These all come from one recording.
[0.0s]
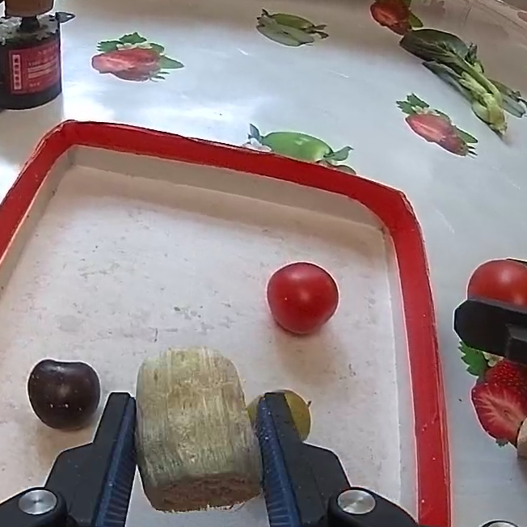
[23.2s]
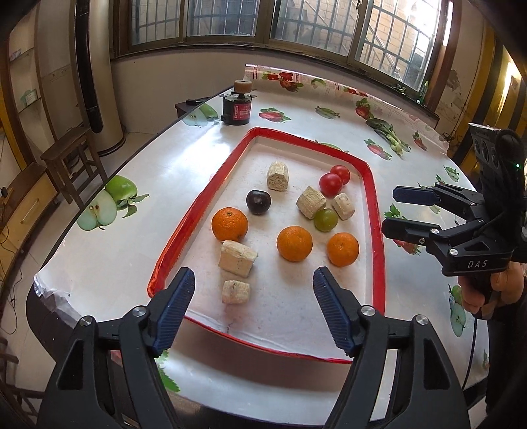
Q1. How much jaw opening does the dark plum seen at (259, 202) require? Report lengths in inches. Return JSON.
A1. {"answer_in": 1.1}

